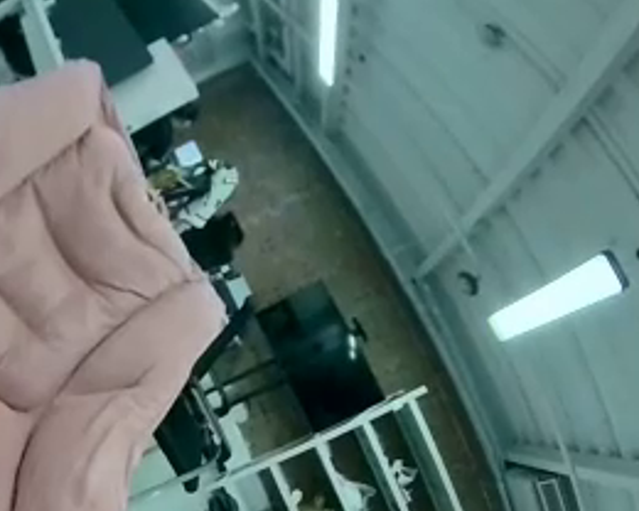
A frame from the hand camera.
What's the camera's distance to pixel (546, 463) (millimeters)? The camera is 2733 millimeters from pixel (546, 463).
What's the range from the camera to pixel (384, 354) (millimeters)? I'd say 3509 millimeters.
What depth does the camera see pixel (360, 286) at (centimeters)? It's about 376.3 centimeters away.
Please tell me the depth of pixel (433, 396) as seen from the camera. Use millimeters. Roughly 3433 millimeters.
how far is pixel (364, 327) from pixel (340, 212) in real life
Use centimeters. About 124.7 centimeters, straight-line.
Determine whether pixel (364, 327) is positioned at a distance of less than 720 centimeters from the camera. Yes
